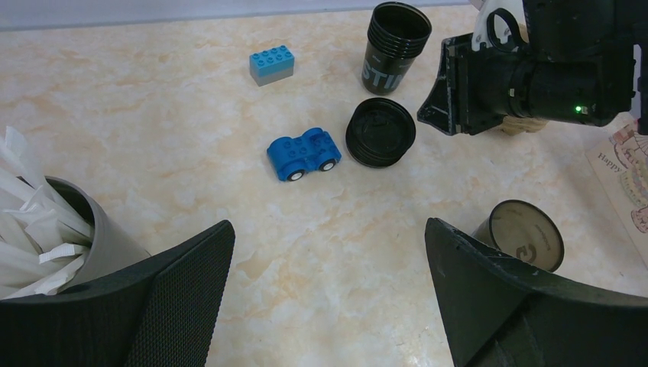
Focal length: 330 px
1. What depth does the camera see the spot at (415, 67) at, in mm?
619 millimetres
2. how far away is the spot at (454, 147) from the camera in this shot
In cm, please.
53.8 centimetres
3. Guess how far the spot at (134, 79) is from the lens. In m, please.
0.500 metres
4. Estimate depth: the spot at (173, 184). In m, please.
0.427 metres
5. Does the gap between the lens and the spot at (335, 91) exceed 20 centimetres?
Yes
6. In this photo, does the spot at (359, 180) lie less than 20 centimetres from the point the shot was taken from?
No
